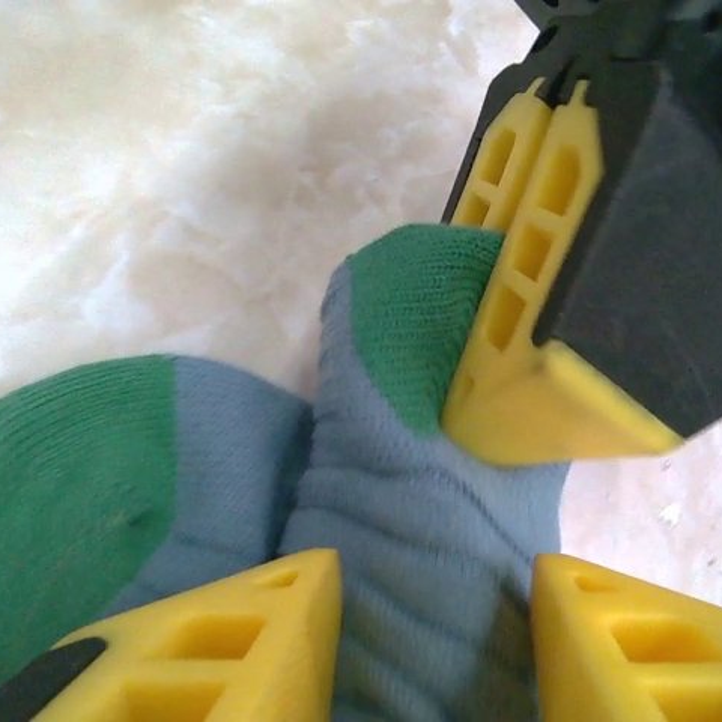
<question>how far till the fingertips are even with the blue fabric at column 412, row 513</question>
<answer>Around 0.2 in</answer>
